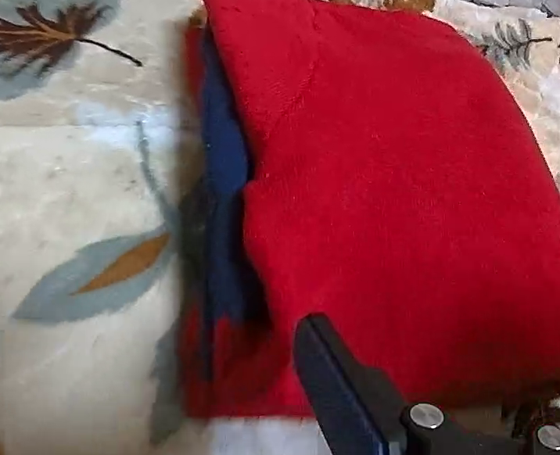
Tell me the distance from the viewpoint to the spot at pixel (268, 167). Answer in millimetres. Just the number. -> 185
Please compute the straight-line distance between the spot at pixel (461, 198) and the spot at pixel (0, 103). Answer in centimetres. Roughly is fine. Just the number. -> 23
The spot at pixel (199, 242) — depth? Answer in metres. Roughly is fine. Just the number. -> 0.21
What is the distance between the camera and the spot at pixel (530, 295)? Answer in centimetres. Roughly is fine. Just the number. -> 20
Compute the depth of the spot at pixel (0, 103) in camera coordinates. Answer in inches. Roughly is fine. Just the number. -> 8
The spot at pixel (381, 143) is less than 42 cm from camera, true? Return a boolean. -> True
